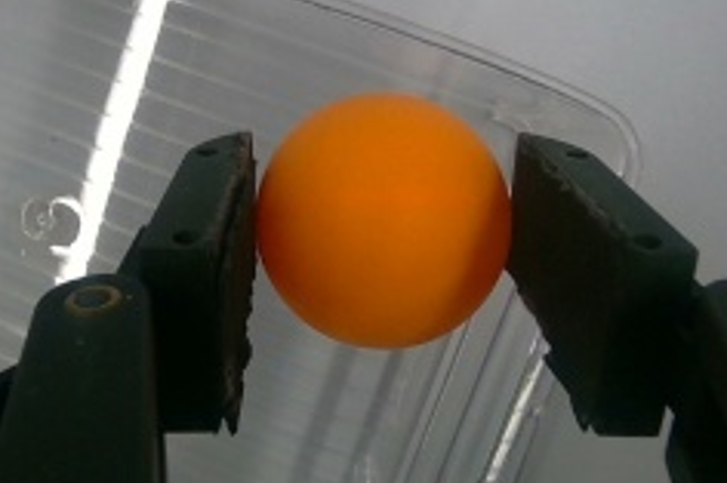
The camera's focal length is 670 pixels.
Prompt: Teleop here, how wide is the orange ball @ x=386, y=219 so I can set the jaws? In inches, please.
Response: It's about 1.3in across.

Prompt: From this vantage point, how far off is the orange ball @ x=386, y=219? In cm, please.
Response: Looks like 7.8cm.

